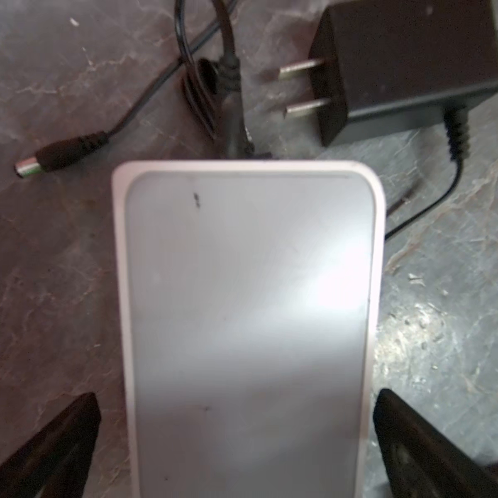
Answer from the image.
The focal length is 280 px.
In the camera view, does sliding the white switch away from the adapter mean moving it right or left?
left
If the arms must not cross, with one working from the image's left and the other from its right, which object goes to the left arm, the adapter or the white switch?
the white switch
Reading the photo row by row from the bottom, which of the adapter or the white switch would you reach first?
the white switch
